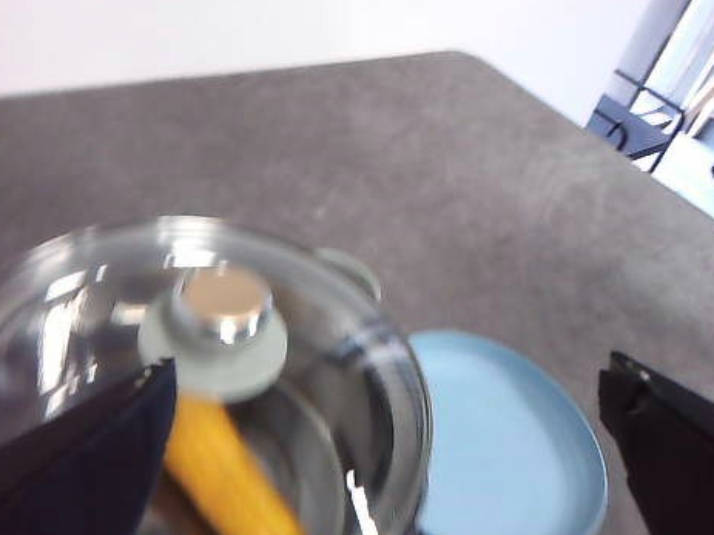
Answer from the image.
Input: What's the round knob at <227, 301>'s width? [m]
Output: 0.04 metres
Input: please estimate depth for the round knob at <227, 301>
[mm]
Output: 330 millimetres
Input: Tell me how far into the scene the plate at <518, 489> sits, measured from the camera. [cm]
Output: 52 centimetres
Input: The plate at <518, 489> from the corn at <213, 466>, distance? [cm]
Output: 24 centimetres
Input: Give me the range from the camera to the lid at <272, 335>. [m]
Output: 0.35 metres
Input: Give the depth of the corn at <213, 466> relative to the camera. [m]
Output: 0.38 metres
